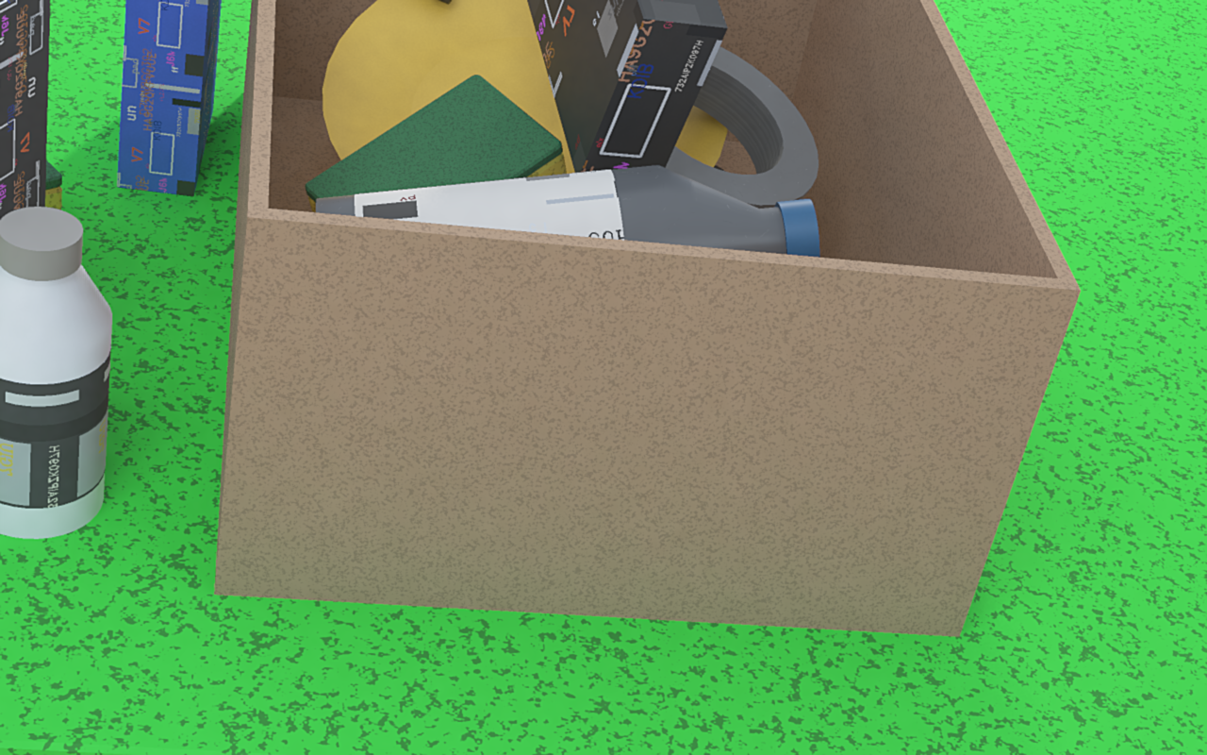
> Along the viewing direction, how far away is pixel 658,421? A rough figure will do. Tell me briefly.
Somewhere near 808 millimetres.
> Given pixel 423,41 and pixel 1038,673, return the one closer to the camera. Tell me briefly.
Pixel 1038,673, by the look of it.
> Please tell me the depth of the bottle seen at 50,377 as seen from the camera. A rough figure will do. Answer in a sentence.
Its depth is about 801 millimetres.
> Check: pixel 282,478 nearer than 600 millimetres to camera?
No
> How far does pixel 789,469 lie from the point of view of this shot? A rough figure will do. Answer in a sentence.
It's roughly 828 millimetres from the lens.
